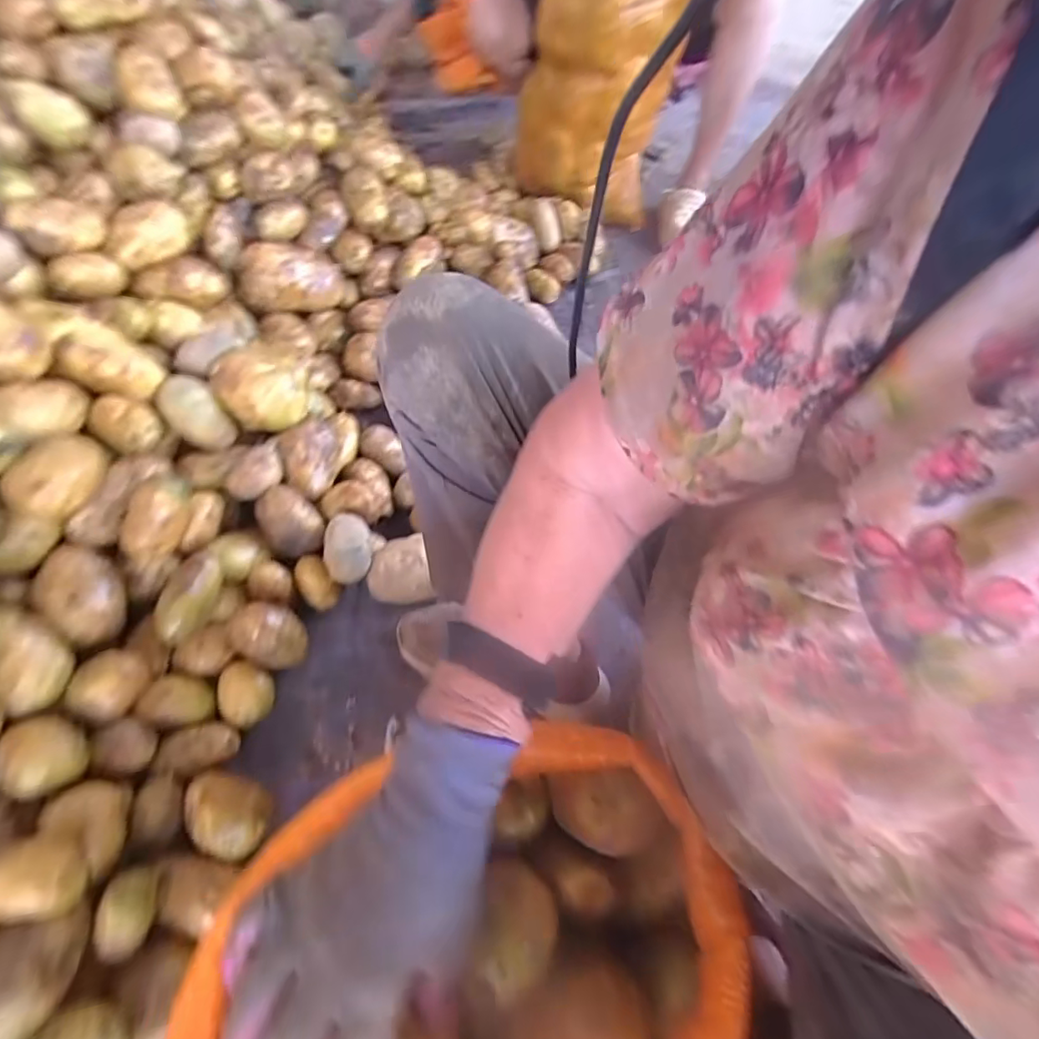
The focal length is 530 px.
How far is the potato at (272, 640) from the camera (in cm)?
61.7
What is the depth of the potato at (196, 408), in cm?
68.6
